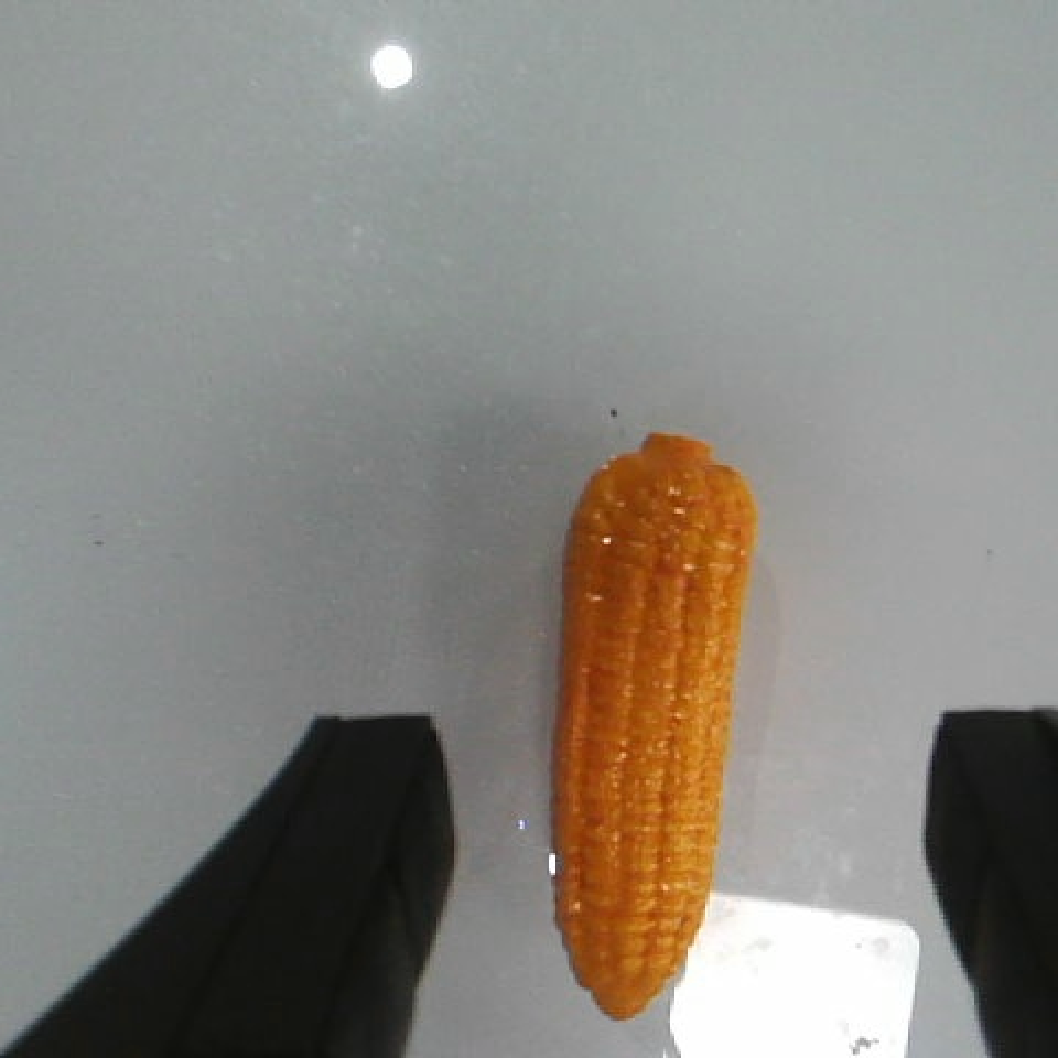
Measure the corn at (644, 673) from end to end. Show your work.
Real span ≈ 13.5 cm
Endpoints: (603, 1009), (673, 438)
Apparent span = √((673 − 603)² + (1009 − 438)²) = 575 px
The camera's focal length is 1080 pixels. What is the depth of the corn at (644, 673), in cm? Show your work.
Distance = focal length × real span / apparent span = 1080 × 13.5 / 575 = 25.4 cm
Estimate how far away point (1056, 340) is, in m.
0.30
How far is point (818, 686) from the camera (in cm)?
29.0
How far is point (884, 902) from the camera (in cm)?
28.4
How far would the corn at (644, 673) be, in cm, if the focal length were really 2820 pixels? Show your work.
Distance = focal length × real span / apparent span = 2820 × 13.5 / 575 = 66.2 cm
